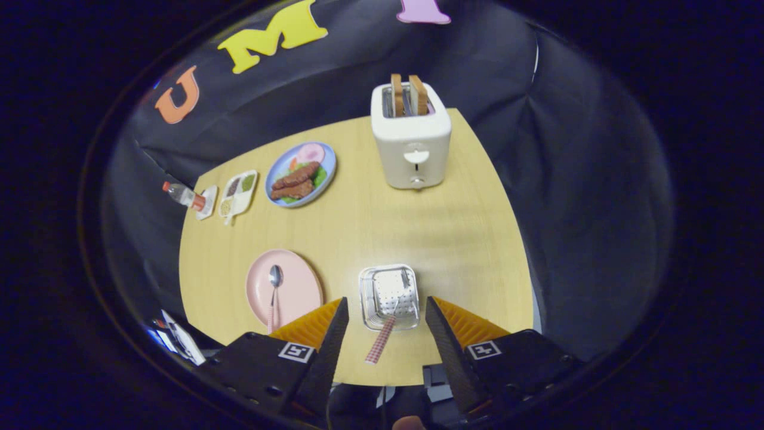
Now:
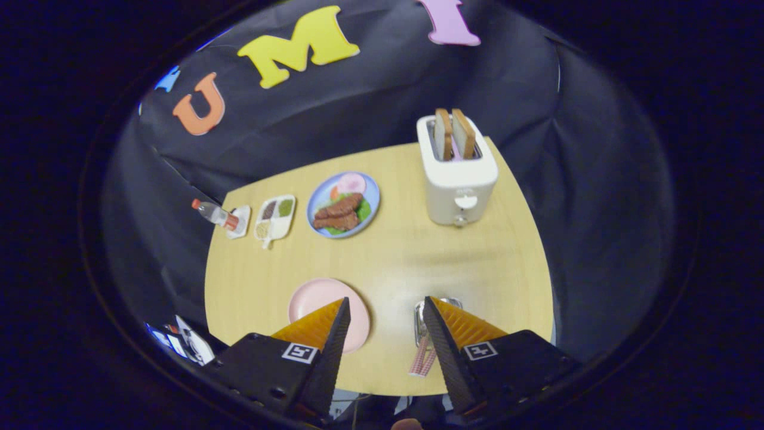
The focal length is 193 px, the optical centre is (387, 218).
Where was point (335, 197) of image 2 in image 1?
[293, 167]
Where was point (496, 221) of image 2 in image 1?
[460, 188]
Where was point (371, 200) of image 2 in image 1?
[328, 167]
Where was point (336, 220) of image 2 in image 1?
[291, 188]
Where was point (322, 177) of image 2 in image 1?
[283, 150]
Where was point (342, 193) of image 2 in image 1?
[301, 163]
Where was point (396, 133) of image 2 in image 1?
[358, 108]
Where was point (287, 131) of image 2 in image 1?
[255, 111]
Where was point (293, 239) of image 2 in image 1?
[253, 213]
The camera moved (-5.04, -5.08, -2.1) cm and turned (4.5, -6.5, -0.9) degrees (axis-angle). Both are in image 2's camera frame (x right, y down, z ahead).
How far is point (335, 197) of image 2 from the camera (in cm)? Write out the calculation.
Same point in image 1: (293, 167)
Lens distortion: too large to triangulate
Depth by eye: about 49.6 cm
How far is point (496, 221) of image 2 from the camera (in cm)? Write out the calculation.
Same point in image 1: (460, 188)
Lens distortion: too large to triangulate
Depth by eye: about 39.7 cm
